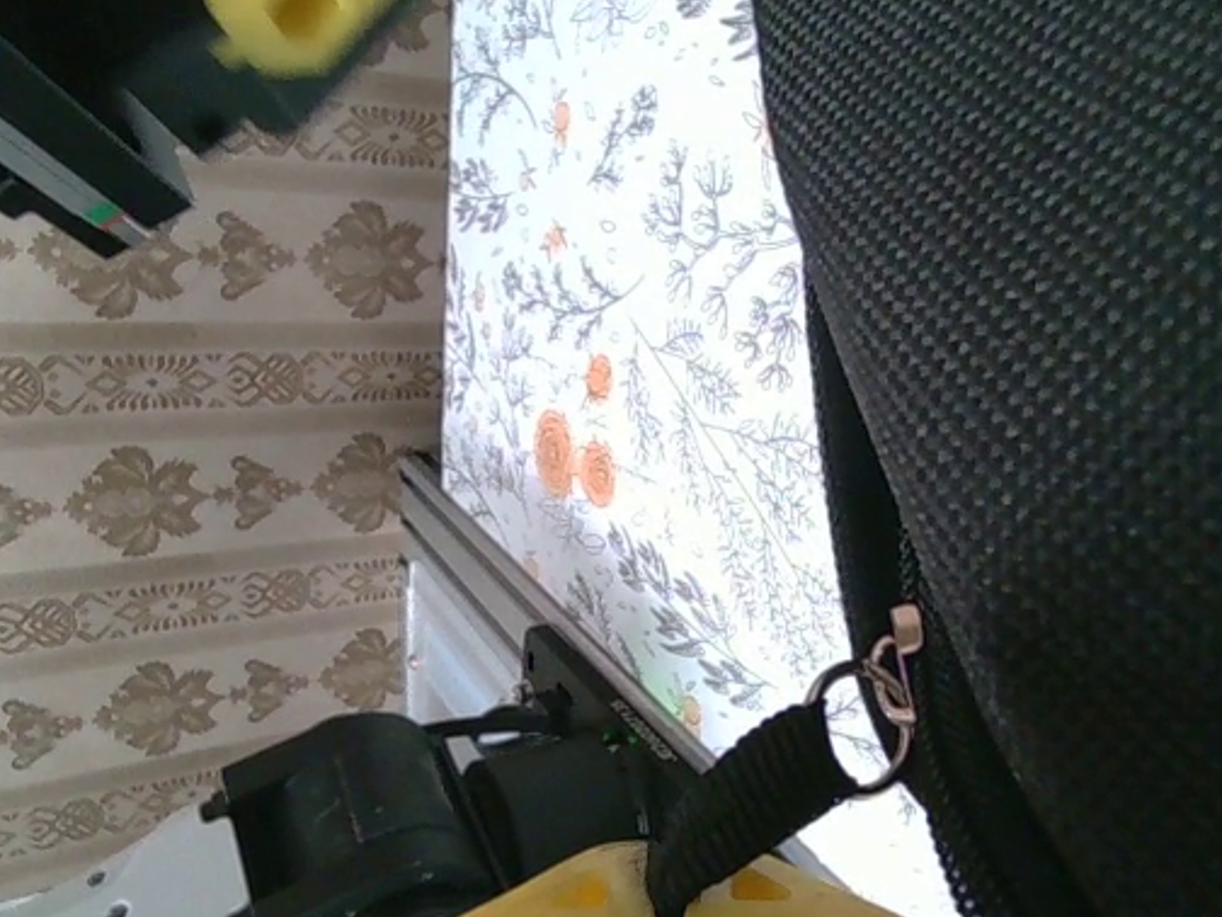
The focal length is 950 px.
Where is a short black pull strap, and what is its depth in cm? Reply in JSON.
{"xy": [781, 777], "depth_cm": 7.7}
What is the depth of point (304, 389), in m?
0.57
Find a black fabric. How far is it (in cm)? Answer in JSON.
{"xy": [1106, 192], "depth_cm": 6.4}
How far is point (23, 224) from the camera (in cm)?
46.9
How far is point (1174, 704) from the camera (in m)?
0.06
